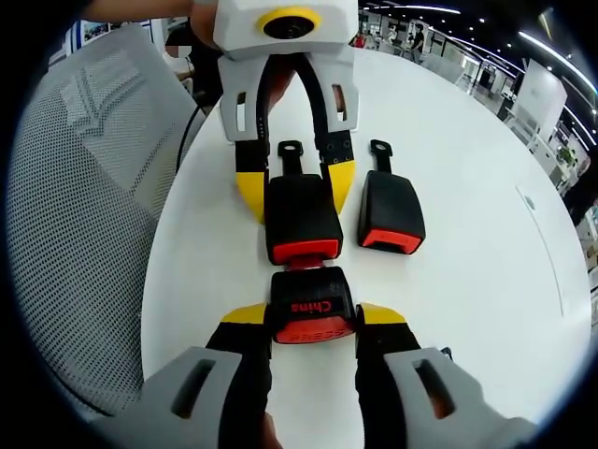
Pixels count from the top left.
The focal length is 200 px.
Looking at this photo, what's the depth of the surface at <332, 286> in cm? Round it.
12 cm
What's the range from the camera to the surface at <291, 325> in cm? Round it.
10 cm
Can you tell me which is farther away, the surface at <336, 239> or the surface at <207, 359>?
the surface at <336, 239>
